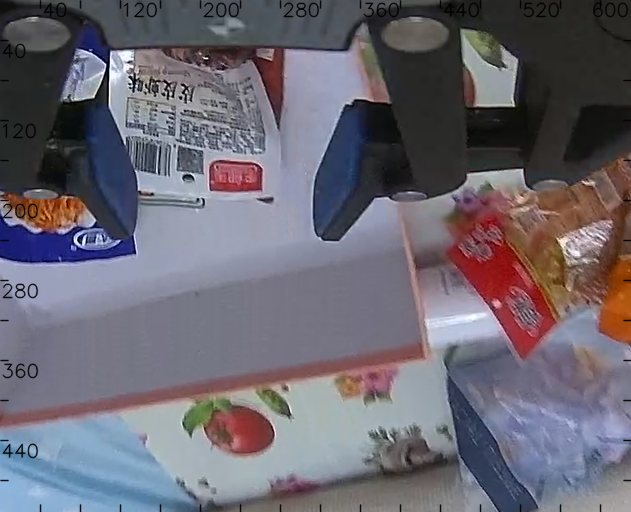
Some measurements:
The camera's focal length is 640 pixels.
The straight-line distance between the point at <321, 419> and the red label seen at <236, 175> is 27.6 centimeters.
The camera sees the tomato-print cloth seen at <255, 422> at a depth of 58.3 centimeters.
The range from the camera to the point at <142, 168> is 40.2 centimeters.
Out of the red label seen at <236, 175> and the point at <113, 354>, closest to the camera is the red label seen at <236, 175>.
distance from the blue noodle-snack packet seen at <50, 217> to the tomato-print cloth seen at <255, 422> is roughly 28.3 centimeters
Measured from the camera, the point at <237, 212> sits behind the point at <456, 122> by 37.7 centimeters.
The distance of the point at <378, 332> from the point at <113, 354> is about 20.2 centimeters.
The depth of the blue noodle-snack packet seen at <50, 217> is 41.0 centimeters.
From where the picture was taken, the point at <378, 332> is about 41.4 centimeters away.
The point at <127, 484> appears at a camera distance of 64.7 centimeters.
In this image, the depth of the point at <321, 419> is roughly 57.7 centimeters.
